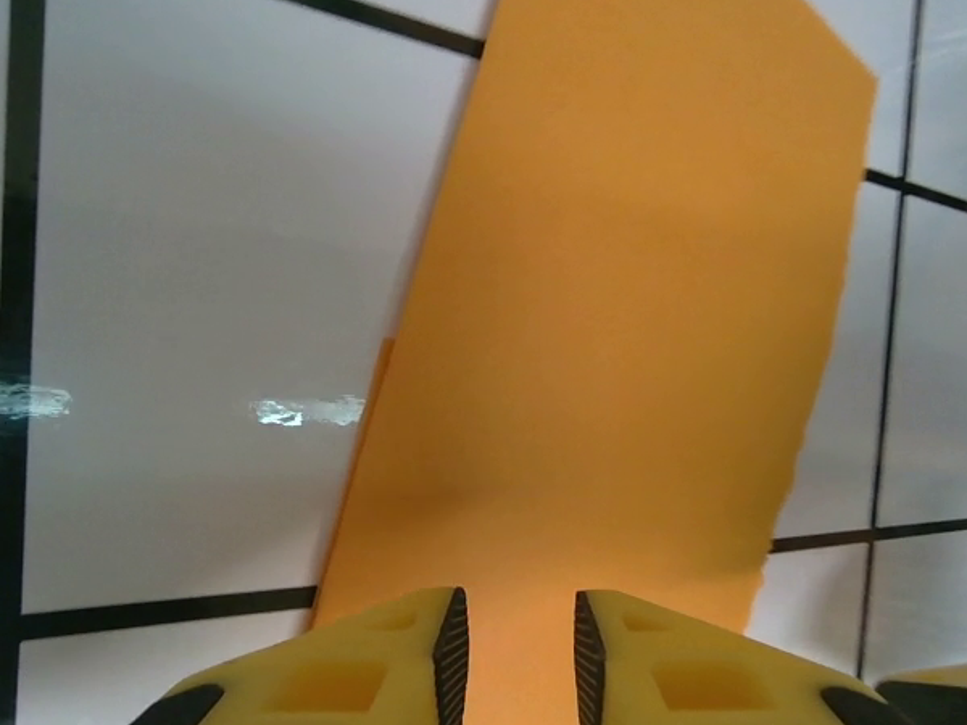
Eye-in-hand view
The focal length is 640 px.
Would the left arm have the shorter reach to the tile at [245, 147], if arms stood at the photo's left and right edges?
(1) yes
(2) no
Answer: 1
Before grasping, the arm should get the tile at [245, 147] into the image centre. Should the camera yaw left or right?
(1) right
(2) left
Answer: 2
